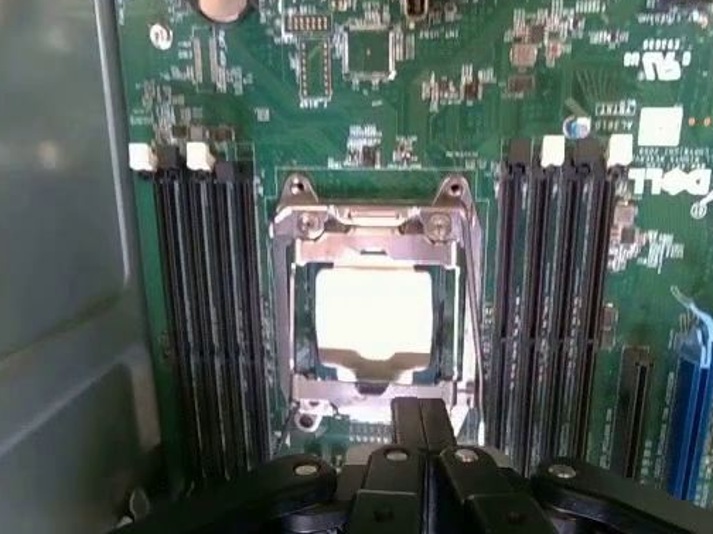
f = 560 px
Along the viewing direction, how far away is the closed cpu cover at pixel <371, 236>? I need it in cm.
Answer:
19.5 centimeters.
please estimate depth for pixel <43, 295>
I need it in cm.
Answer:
16.8 centimeters.
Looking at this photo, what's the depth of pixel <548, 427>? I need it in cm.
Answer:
20.8 centimeters.
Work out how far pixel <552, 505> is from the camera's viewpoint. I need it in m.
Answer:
0.099 meters.
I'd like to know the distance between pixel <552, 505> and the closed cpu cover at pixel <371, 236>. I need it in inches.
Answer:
4.5 inches.
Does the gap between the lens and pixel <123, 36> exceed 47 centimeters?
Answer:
No.
